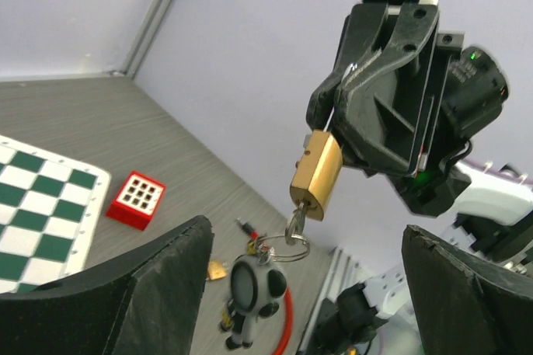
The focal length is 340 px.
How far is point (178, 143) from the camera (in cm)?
80.2
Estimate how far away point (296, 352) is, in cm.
59.7
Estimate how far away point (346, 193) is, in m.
0.875
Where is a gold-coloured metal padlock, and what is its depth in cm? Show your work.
Position in the image: (321, 162)
Edges: (305, 205), (330, 134)
Apparent size = √((330 − 305)² + (205 − 134)²) = 75 px
Actual size ≈ 2.9 cm
Depth = focal length × actual size / apparent size = 340 × 2.9 / 75 = 13.1 cm
